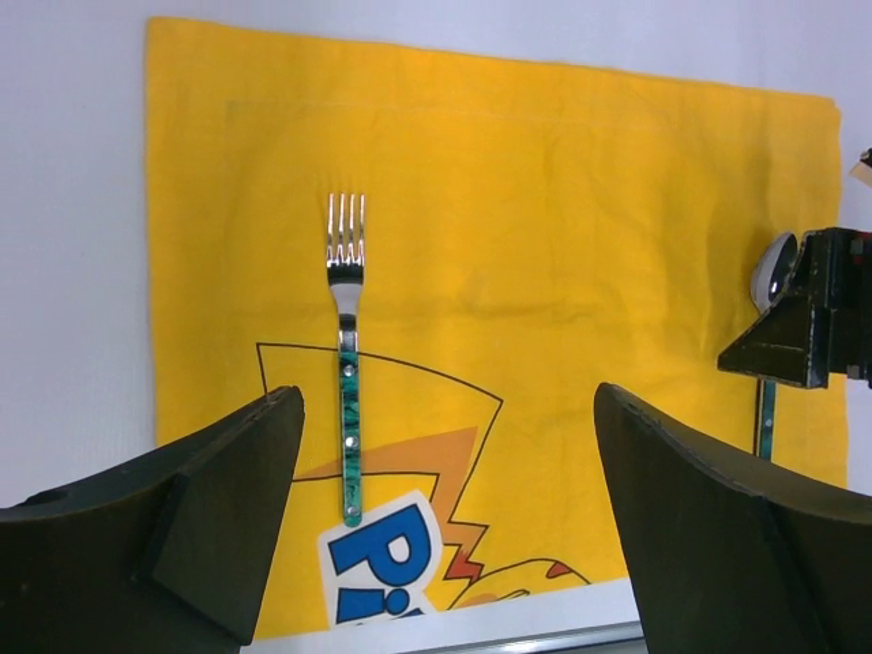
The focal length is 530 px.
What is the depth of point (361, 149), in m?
0.35
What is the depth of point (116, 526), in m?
0.07
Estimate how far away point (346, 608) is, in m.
0.35
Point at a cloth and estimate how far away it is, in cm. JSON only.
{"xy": [574, 218], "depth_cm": 39.1}
